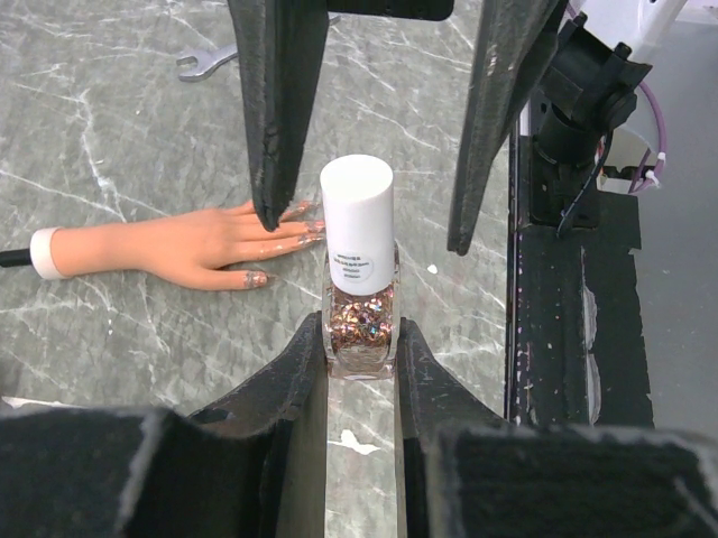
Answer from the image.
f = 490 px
### Not the pixel distance, the real one: how far is point <600, 215> from the table @ <49, 124>?
A: 62.3 centimeters
B: 39.7 centimeters
A

### Which is farther away in this picture, point <240, 205> or the table @ <49, 124>?
A: the table @ <49, 124>
B: point <240, 205>
A

### depth of point <94, 157>
A: 35.8 centimeters
B: 55.4 centimeters
C: 85.7 centimeters
B

### What's the 3D distance point <240, 205> to point <205, 128>?
A: 7.8 centimeters
B: 13.3 centimeters
B

### Depth estimate for point <205, 128>, please.
A: 56.6 centimeters
B: 35.4 centimeters
A

### Estimate the distance from the camera to point <601, 37>.
A: 54.7 centimeters
B: 77.2 centimeters
C: 38.8 centimeters
C

### How far is point <601, 37> away from point <338, 189>?
A: 19.7 centimeters
B: 9.9 centimeters
C: 5.0 centimeters
D: 39.3 centimeters
D

### Do you think point <0, 304> or point <338, 189> is closer to the camera?
A: point <338, 189>
B: point <0, 304>
A

